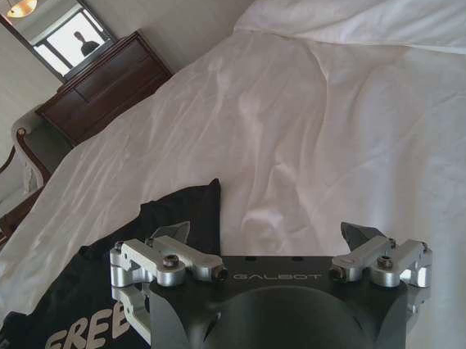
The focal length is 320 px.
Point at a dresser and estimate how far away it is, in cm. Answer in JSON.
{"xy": [128, 74], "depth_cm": 288.8}
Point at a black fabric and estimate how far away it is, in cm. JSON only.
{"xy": [77, 312], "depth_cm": 50.1}
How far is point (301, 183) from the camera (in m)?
0.441
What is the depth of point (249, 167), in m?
0.565
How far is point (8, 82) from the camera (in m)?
3.059
